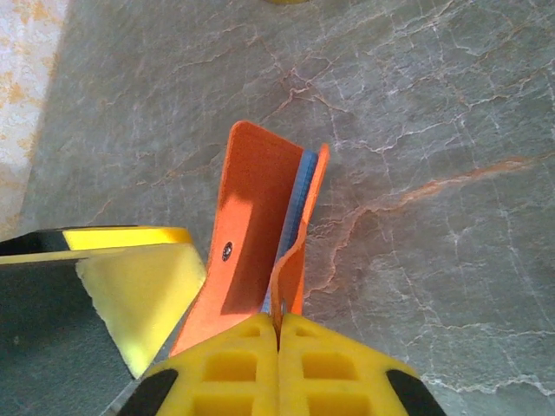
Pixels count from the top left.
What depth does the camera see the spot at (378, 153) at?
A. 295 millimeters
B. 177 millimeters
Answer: B
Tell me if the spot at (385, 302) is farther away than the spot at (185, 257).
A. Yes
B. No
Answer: A
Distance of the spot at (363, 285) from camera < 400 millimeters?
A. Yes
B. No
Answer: A
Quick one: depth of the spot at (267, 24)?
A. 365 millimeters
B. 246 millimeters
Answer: B
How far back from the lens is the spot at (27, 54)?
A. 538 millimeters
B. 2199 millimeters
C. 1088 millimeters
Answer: A
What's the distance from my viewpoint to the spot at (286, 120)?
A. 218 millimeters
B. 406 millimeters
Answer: A
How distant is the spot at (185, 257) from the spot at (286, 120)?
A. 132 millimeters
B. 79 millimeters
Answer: A
